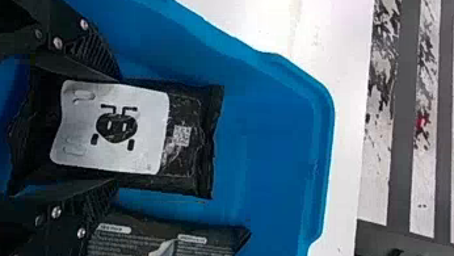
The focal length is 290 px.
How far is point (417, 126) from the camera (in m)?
2.135
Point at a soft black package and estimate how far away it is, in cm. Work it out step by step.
Position in the image: (127, 131)
Edge pixels: (10, 129), (212, 149)
Size in pixels = √((212 - 10)² + (149 - 129)²) = 203 px
Real size ≈ 12.8 cm
Distance = focal length · real size / size in pixels = 290 · 12.8 / 203 = 18.3 cm
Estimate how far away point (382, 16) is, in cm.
198.9
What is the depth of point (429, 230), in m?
2.090
